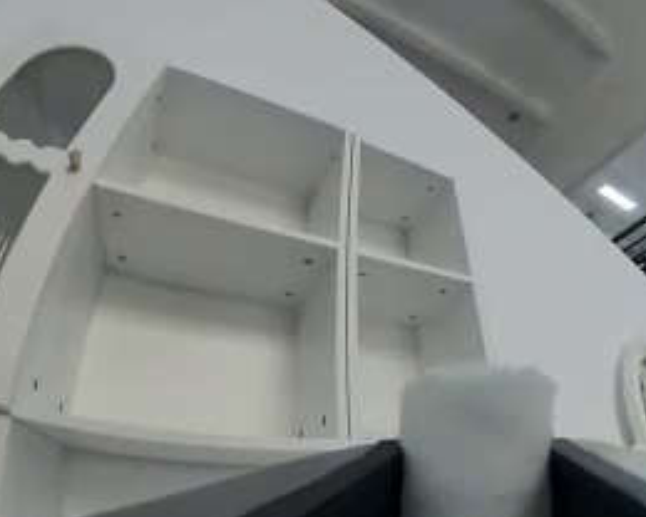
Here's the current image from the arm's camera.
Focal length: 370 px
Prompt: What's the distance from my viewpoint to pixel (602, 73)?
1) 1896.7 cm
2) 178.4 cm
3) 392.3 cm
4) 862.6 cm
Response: 3) 392.3 cm

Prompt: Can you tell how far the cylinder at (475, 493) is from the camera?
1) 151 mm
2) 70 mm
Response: 2) 70 mm

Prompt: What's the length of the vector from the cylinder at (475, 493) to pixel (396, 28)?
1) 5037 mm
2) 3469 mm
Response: 1) 5037 mm

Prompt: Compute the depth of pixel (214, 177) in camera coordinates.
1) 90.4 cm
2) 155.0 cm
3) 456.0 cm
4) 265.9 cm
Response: 1) 90.4 cm

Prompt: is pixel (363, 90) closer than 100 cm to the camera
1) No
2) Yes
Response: 1) No

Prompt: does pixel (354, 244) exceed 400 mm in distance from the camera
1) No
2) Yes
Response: 2) Yes

